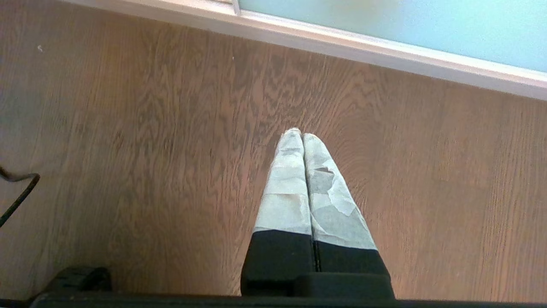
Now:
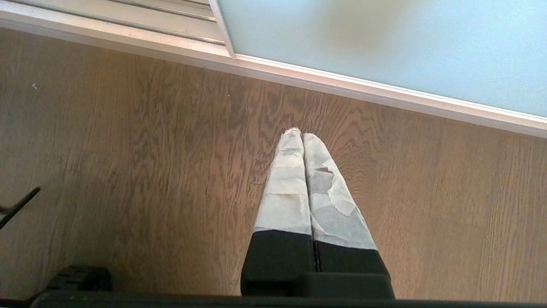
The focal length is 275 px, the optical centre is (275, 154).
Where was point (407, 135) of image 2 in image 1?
[410, 97]
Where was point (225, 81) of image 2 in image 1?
[230, 43]
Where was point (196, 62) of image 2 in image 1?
[201, 23]
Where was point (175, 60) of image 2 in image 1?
[180, 22]
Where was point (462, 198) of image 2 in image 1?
[465, 160]
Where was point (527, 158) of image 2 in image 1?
[530, 120]
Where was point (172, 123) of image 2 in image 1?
[177, 85]
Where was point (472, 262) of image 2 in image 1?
[475, 224]
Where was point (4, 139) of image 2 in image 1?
[10, 100]
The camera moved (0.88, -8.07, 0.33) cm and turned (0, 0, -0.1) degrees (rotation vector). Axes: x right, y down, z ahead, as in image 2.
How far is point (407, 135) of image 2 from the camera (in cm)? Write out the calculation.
In image 1: (410, 97)
Lens distortion: small
Corrected for the turn = (410, 97) rotated by (0, 0, 0.1) degrees = (410, 97)
Parallax in y = 97 − 135 = -38 px
Pixels from centre = 97 − 154 = -57 px
Depth = (focal length × move down − pixels from centre × move ahead) ÷ parallax = (275 × (-8.07) − (-57) × 0.33) ÷ (-38) = (-2219.25 − (-18.81)) ÷ (-38) = -2200.44 ÷ (-38) = 57.9 cm
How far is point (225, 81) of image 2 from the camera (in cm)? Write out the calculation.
In image 1: (230, 43)
Lens distortion: small
Corrected for the turn = (230, 43) rotated by (0, 0, 0.1) degrees = (230, 43)
Parallax in y = 43 − 81 = -38 px
Pixels from centre = 43 − 154 = -111 px
Depth = (focal length × move down − pixels from centre × move ahead) ÷ parallax = (275 × (-8.07) − (-111) × 0.33) ÷ (-38) = (-2219.25 − (-36.63)) ÷ (-38) = -2182.62 ÷ (-38) = 57.4 cm
